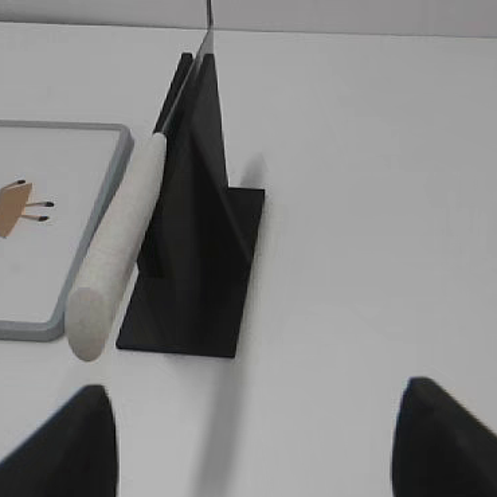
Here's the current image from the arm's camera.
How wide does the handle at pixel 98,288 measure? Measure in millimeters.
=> I'd put it at 20 millimeters.
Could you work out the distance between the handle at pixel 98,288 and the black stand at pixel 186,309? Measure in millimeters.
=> About 145 millimeters apart.
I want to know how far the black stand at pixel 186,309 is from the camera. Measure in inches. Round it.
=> Approximately 16 inches.
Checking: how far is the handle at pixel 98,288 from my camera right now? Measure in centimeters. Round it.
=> Estimated at 26 centimeters.
